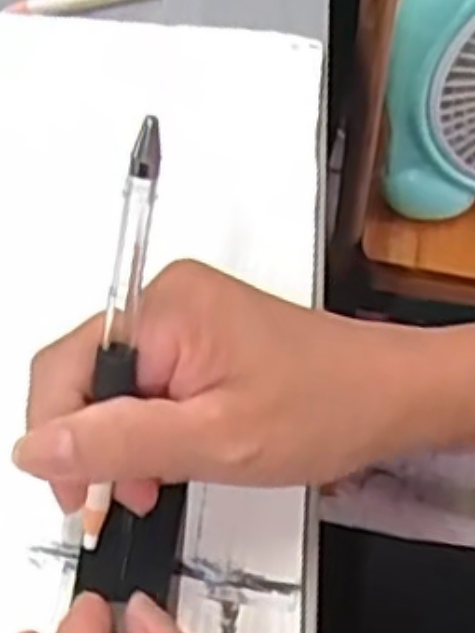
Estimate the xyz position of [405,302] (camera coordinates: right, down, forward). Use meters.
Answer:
(0.134, -0.012, 0.864)

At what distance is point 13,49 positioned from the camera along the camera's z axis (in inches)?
18.15

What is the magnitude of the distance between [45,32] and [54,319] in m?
0.145

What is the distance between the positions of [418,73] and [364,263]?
16.3 cm

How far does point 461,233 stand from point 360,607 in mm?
372

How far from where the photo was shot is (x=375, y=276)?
2.720 feet

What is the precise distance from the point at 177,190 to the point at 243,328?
212 millimetres

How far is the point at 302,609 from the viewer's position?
338 mm

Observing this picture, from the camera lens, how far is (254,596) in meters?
0.338

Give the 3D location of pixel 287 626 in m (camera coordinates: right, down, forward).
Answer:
(0.015, 0.096, 0.335)

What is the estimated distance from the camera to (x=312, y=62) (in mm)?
465

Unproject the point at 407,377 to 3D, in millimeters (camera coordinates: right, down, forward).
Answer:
(51, 18, 325)

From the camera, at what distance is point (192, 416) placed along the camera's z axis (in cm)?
30.0

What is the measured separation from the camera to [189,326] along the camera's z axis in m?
0.308

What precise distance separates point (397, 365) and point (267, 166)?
0.201m

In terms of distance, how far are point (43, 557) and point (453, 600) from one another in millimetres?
236

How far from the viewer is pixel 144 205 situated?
278 mm

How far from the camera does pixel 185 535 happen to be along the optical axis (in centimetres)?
34.7
